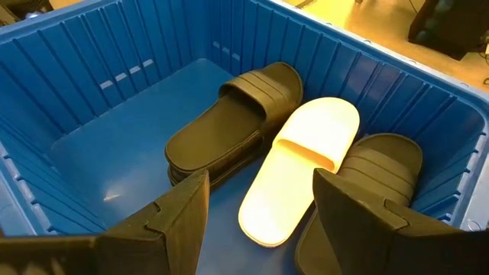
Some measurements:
- How far are the fingers' ends from the pale pink slide at (x=301, y=168)? Measure in cm.
= 25.2
- How far must the fingertips go to be at the black slide at (x=228, y=125)? Measure in cm.
= 27.8
